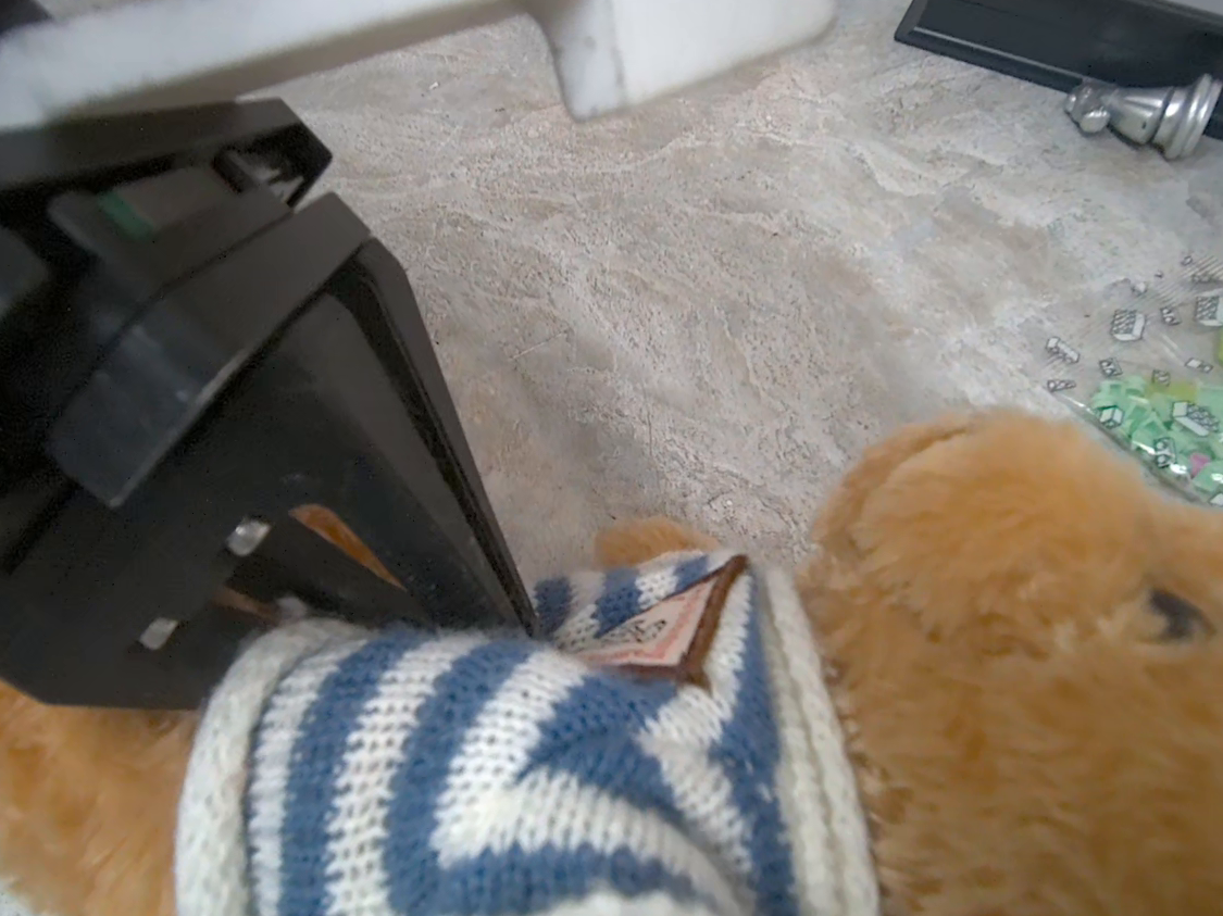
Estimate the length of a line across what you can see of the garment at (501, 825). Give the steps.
Actual size: about 8.3 cm
Opposite edges: (178, 827), (863, 824)
Apparent size = sqrt((863 - 178)^2 + (827 - 824)^2) = 685 px
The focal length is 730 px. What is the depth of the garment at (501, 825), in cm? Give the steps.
Distance = focal length * actual size / apparent size = 730 * 8.3 / 685 = 8.8 cm
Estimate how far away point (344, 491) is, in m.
0.09
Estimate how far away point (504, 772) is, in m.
0.09
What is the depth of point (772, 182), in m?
0.31
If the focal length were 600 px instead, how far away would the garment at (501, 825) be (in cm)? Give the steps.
Distance = focal length * actual size / apparent size = 600 * 8.3 / 685 = 7.3 cm
